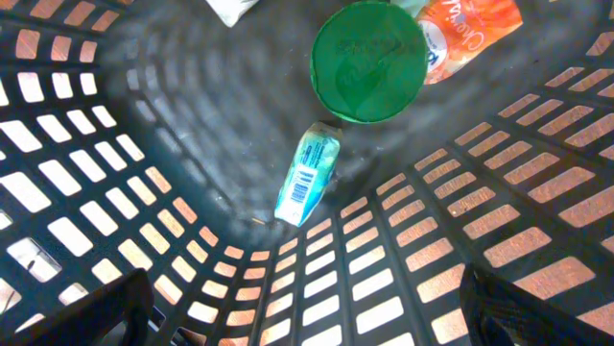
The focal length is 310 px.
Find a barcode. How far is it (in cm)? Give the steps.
Pixel: (307, 175)
Opposite edges: (296, 202), (306, 172)
Apparent size = √((306 − 296)² + (202 − 172)²) = 32 px
True size ≈ 2.4 cm
Depth = focal length × true size / apparent size = 310 × 2.4 / 32 = 23.2 cm
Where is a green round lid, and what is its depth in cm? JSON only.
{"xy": [369, 61], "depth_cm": 17.3}
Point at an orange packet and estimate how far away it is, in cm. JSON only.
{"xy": [471, 28], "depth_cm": 21.3}
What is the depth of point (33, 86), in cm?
20.8
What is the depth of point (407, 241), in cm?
19.0
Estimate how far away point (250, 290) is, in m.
0.250
